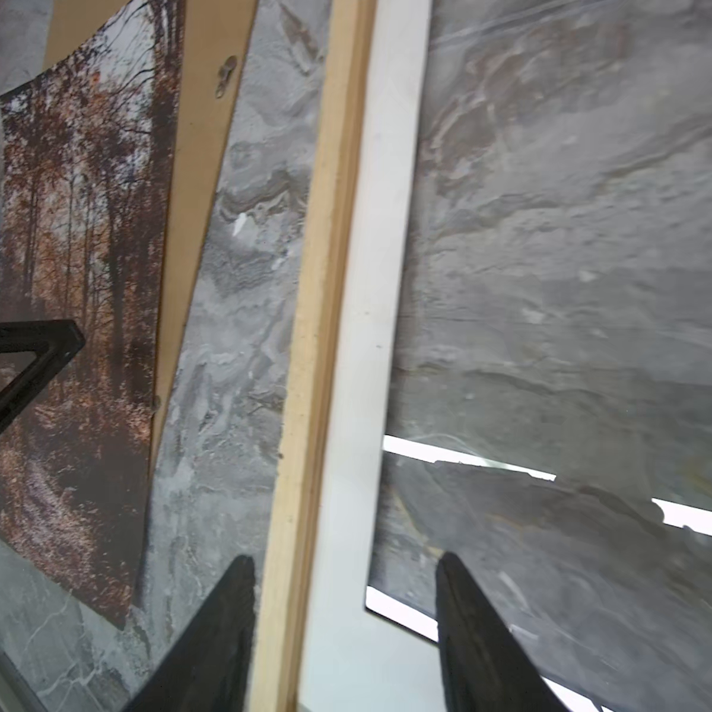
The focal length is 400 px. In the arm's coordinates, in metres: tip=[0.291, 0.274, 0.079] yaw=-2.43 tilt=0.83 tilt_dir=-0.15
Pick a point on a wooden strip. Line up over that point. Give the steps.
Wooden strip: at (289, 609)
Going straight down, the gripper lands at: (439, 512)
Offset right in the picture ~ -0.058 m
Offset up in the picture ~ -0.040 m
Picture right, in the arm's axes = (cos(yaw), sin(yaw)) = (cos(-2.43), sin(-2.43)) = (-0.757, -0.653)
Picture up, in the arm's axes = (-sin(yaw), cos(yaw)) = (0.653, -0.757)
Move = offset right * picture right + offset up * picture up = -0.058 * (-0.757, -0.653) + (-0.040) * (0.653, -0.757) = (0.018, 0.068) m
Target = tip + move = (0.291, 0.274) + (0.018, 0.068) = (0.309, 0.342) m
Distance to move = sqrt(0.018**2 + 0.068**2) = 0.070 m
Already lined up (within 0.02 m)? 0.070 >= 0.02, so no
